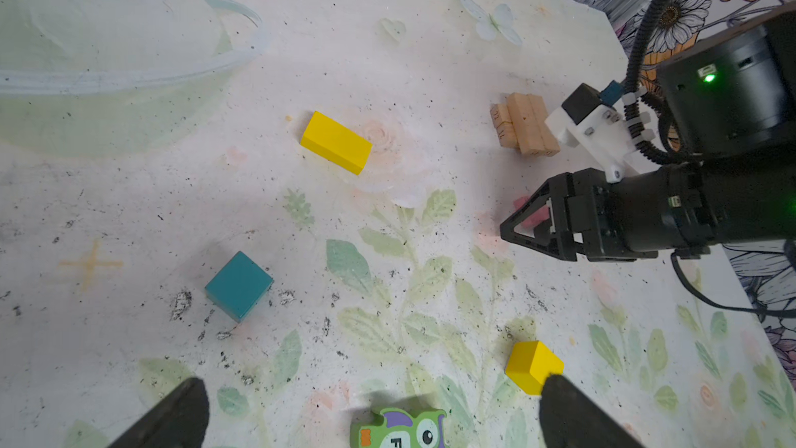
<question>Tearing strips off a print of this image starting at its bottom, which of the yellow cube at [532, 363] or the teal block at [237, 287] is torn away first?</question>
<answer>the yellow cube</answer>
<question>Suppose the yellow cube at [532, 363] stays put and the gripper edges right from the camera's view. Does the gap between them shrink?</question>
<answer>yes</answer>
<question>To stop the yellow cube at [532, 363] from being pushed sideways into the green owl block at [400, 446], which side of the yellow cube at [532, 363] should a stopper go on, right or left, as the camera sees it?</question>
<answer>left</answer>
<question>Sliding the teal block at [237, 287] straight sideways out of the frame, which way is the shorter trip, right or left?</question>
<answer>left</answer>
